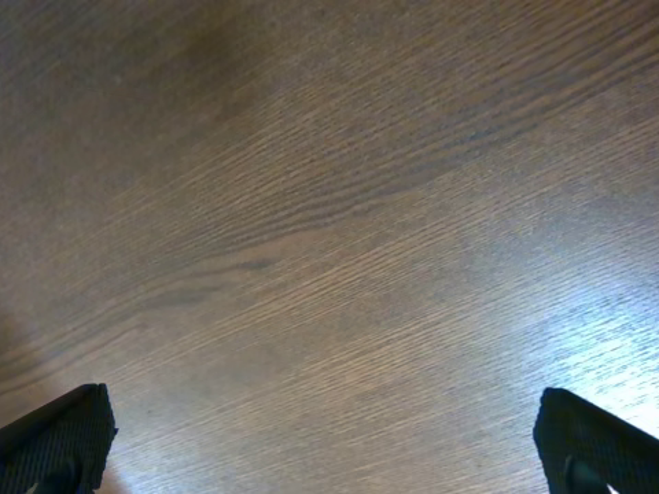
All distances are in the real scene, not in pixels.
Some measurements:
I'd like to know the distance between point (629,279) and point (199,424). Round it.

28 centimeters

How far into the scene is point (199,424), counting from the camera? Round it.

30 centimeters

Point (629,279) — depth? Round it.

24 centimeters

